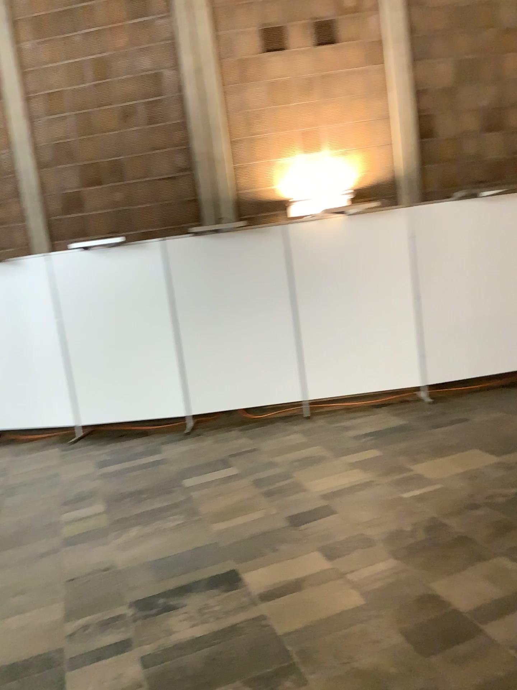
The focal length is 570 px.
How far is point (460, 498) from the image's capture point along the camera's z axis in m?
3.56

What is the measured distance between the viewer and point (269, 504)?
12.7 feet

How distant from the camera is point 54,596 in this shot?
310 centimetres

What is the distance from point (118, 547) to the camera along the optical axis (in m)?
3.54

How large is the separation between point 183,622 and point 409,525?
1.40 meters

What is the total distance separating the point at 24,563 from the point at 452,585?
2.50 m

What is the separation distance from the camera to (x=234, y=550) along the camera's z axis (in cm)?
331

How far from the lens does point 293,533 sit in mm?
3404

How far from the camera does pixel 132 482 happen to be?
4617 mm

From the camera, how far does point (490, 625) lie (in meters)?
2.40

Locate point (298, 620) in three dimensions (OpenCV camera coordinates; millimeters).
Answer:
(191, 1296, 2611)

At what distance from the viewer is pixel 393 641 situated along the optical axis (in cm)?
239

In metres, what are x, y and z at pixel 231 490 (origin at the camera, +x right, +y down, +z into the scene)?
(-0.19, 1.13, 4.20)

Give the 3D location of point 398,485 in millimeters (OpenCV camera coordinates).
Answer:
(962, 1006, 3873)
